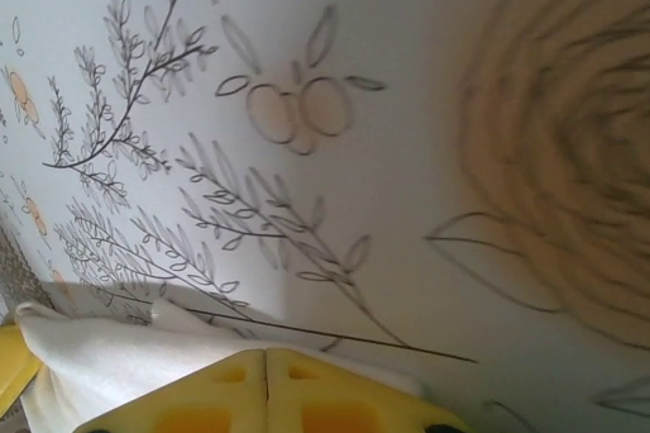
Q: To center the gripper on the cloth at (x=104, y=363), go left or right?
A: Pretty sure it's left.
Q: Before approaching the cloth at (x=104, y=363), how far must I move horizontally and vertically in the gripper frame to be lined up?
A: Shift 0.051 m left and 0.046 m down.
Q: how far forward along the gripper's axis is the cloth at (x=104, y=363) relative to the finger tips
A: The cloth at (x=104, y=363): 0.047 m.
